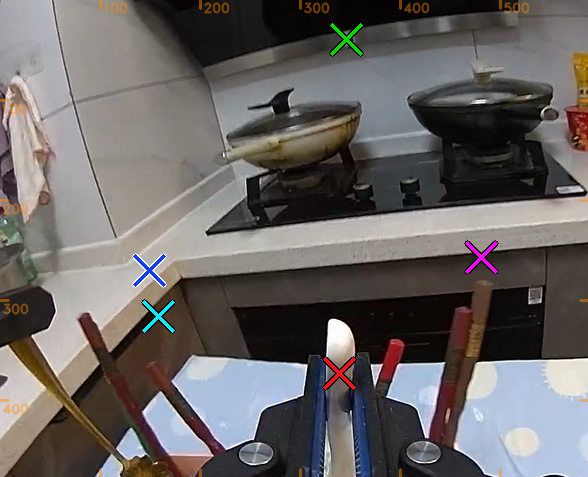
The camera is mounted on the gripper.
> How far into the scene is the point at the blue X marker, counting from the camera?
roughly 31.8 inches
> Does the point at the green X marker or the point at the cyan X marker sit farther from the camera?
the point at the green X marker
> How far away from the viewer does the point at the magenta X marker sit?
roughly 25.7 inches
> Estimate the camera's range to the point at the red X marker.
roughly 4.4 inches
